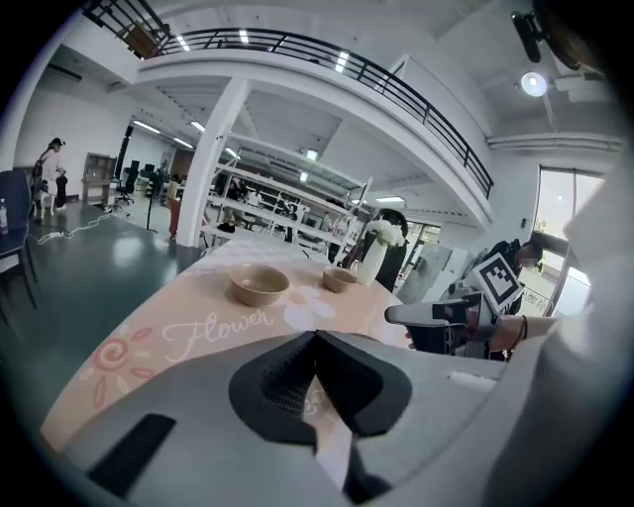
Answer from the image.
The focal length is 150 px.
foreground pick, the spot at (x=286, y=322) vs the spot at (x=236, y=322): the spot at (x=236, y=322)
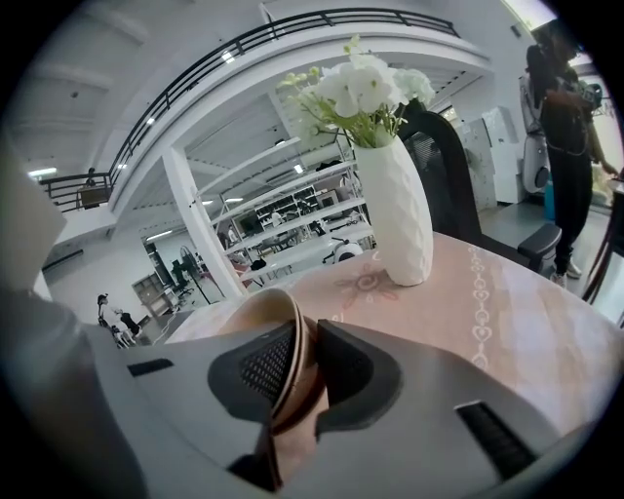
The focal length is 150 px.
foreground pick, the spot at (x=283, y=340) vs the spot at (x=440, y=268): the spot at (x=283, y=340)
